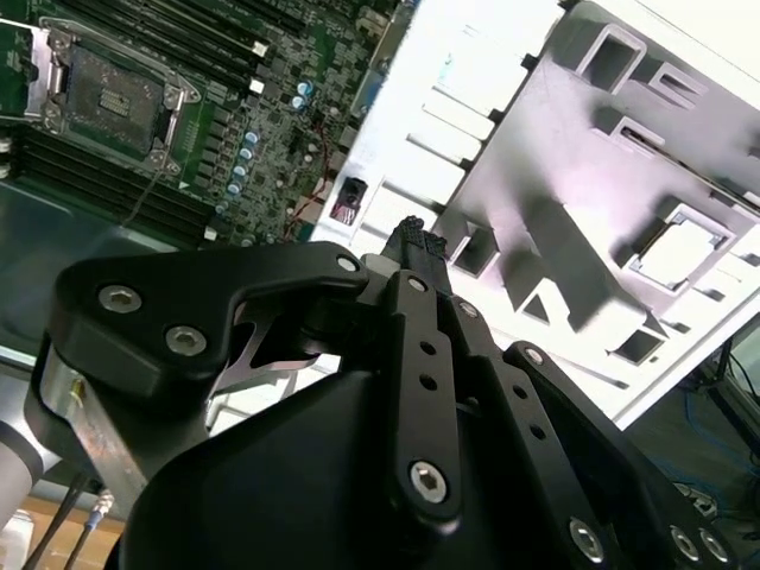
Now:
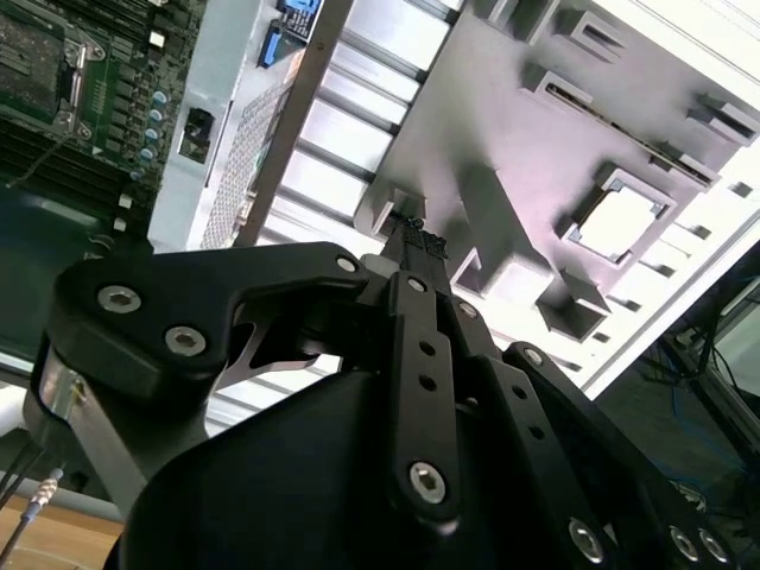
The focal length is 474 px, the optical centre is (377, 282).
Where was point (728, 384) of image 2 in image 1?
[744, 390]
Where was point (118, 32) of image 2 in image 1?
[214, 77]
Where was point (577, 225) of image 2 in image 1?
[638, 255]
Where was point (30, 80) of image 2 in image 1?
[127, 121]
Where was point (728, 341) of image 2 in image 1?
[744, 346]
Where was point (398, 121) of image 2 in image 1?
[472, 157]
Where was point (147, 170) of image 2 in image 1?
[230, 203]
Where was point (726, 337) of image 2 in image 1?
[742, 343]
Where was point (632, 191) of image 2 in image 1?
[693, 224]
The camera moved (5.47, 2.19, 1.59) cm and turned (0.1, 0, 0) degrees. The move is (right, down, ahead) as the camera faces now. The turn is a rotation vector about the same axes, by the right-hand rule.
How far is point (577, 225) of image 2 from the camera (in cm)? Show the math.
Match in image 1: (638, 255)
Lens distortion: small
Corrected for the turn = (638, 255) rotated by (-0.1, 0, 0) degrees = (638, 256)
Shift in x = 638 - 577 = 61 px
Pixels from centre = 638 - 377 = 261 px
Depth = (focal length * move right - pixels from centre * move ahead) / shift = (474 * 5.47 - 261 * 1.59) / 61 = (2592.78 - 414.99) / 61 = 2177.79 / 61 = 35.7 cm
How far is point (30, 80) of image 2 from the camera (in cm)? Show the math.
Match in image 1: (127, 121)
Lens distortion: small
Corrected for the turn = (127, 121) rotated by (-0.1, 0, 0) degrees = (127, 122)
Shift in x = 127 - 30 = 97 px
Pixels from centre = 127 - 377 = -250 px
Depth = (focal length * move right - pixels from centre * move ahead) / shift = (474 * 5.47 - (-250) * 1.59) / 97 = (2592.78 - (-397.5)) / 97 = 2990.28 / 97 = 30.8 cm
